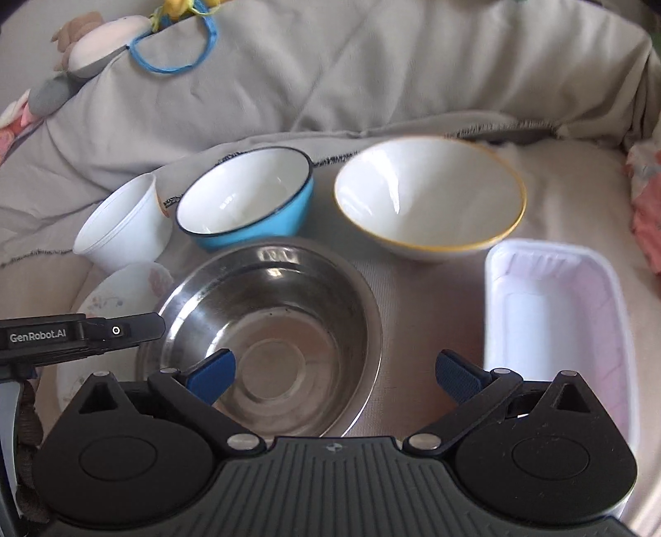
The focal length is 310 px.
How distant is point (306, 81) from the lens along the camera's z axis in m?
0.381

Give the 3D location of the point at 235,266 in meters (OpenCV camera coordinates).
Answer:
(-0.077, -0.009, 0.231)

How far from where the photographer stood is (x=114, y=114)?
0.395m

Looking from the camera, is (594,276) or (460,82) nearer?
(594,276)

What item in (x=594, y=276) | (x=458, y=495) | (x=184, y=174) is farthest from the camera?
(x=184, y=174)

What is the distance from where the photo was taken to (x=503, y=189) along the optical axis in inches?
8.55

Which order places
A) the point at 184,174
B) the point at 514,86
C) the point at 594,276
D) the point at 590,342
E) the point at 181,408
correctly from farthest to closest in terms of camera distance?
1. the point at 184,174
2. the point at 514,86
3. the point at 594,276
4. the point at 590,342
5. the point at 181,408

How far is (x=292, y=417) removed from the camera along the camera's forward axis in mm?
199

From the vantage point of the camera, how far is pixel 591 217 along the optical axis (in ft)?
0.827

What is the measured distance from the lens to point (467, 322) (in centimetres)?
21.7

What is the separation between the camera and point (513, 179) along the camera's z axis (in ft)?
0.693

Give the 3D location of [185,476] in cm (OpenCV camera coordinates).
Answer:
(-2.7, 3.6, 4.3)

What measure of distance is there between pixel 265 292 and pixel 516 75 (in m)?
0.472

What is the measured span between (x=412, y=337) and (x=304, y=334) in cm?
8.3

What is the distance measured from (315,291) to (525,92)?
45.4cm

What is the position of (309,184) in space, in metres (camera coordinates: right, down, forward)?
(-0.021, -0.079, 0.249)

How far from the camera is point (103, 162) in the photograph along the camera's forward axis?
0.437 metres

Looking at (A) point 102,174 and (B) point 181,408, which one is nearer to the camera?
(B) point 181,408

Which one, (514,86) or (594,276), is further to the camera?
(514,86)

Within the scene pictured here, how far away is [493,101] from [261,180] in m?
0.373

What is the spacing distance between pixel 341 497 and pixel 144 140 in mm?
604

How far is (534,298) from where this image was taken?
213 mm

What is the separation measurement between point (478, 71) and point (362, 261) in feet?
1.176
